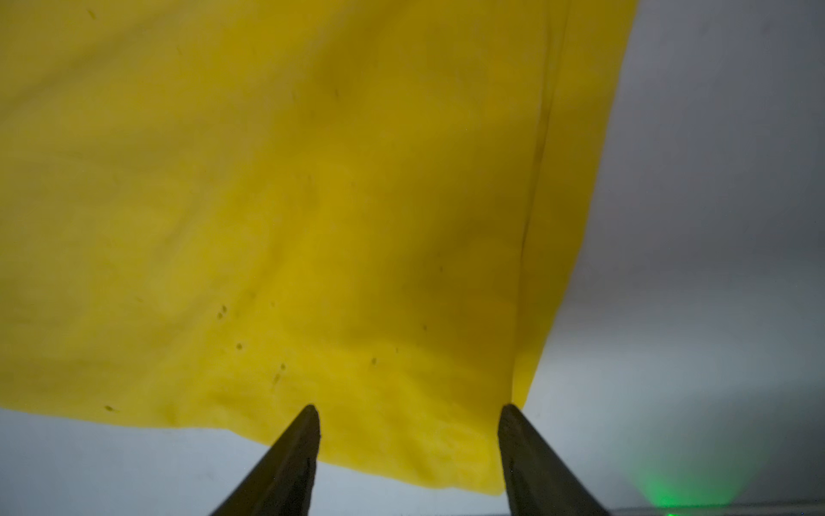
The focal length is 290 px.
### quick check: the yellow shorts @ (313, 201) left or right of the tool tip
left

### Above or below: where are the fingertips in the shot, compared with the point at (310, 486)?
above

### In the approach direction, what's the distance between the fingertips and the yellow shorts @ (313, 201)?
68 mm

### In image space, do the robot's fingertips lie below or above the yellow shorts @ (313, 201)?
below

